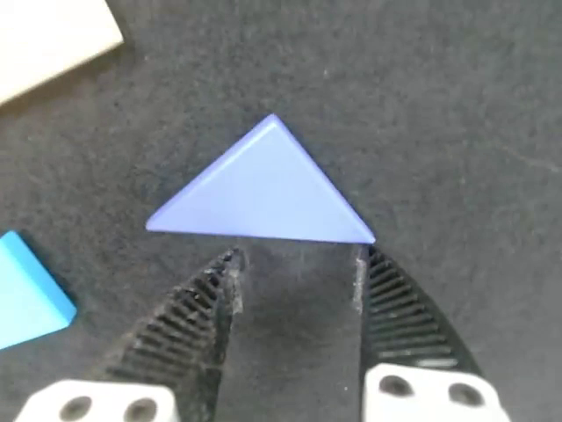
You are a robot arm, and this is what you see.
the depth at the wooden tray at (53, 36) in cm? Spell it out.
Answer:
ten centimetres
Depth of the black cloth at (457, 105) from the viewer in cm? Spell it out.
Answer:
eleven centimetres
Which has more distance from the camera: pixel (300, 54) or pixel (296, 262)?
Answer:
pixel (296, 262)
